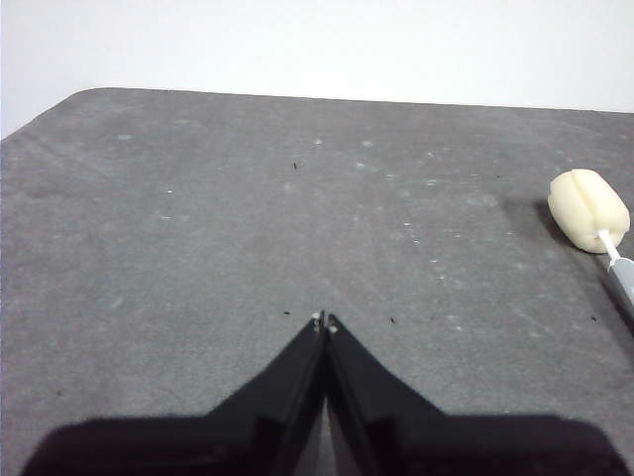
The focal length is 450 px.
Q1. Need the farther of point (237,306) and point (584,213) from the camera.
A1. point (584,213)

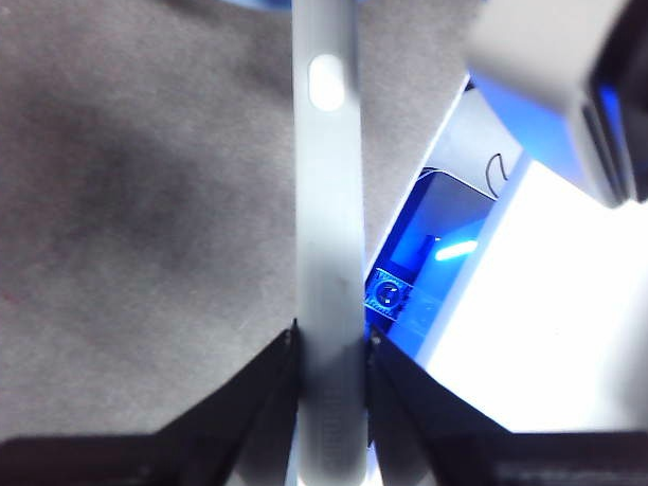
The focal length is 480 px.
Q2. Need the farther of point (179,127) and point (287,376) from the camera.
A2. point (179,127)

